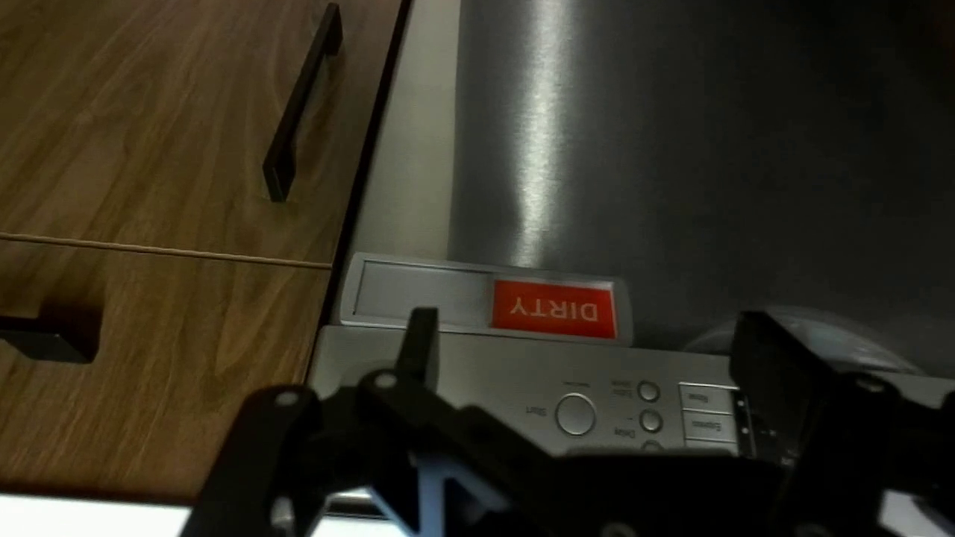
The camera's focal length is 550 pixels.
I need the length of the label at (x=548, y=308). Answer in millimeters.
74 millimeters
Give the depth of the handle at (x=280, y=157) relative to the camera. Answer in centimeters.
38.0 centimeters
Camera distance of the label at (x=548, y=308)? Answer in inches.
13.3 inches
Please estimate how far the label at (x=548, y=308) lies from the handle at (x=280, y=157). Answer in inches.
8.3 inches
